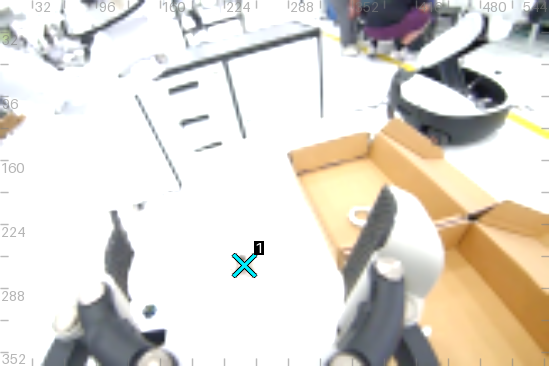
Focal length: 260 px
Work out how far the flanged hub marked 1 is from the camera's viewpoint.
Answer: 46.9 cm.
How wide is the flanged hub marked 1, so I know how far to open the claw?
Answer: Looks like 5.5 cm.
